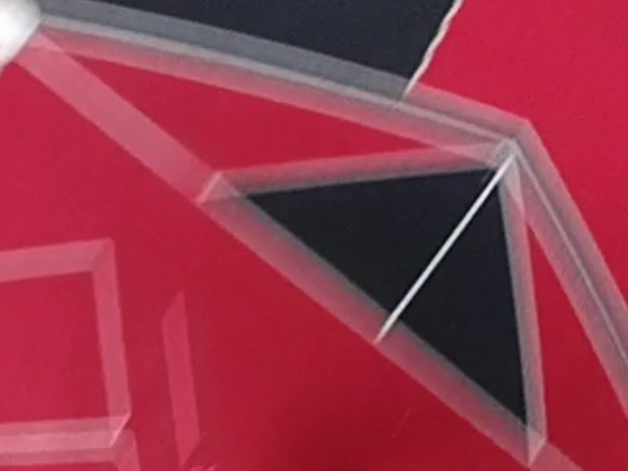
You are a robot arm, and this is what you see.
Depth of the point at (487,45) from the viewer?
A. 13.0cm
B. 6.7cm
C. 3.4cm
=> A. 13.0cm
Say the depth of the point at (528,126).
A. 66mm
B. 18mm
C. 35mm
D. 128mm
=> D. 128mm
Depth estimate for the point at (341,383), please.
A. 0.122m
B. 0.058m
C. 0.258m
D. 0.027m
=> A. 0.122m
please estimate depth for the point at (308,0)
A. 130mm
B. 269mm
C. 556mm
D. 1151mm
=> A. 130mm
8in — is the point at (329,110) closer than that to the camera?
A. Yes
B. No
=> A. Yes
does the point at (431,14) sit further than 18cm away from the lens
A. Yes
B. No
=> B. No
